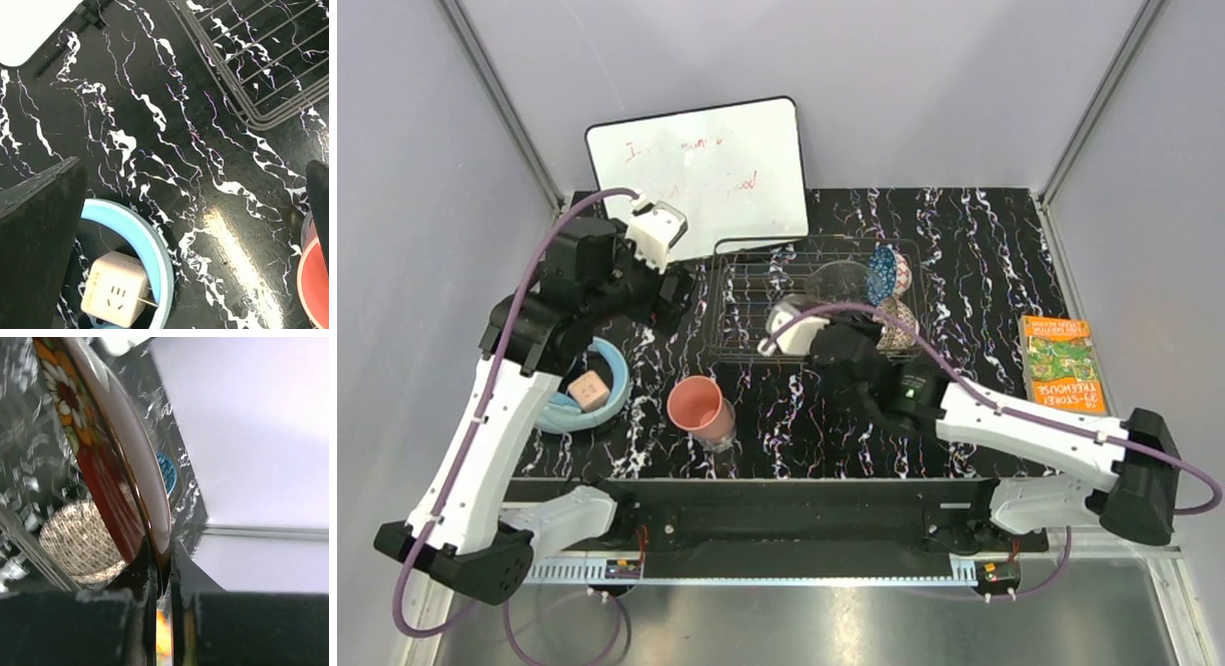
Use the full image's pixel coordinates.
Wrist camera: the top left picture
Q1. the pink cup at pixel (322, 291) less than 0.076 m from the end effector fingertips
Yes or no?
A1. No

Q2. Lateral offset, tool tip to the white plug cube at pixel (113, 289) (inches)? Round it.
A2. Left 4 in

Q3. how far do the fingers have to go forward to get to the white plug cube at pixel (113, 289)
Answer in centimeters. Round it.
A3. 4 cm

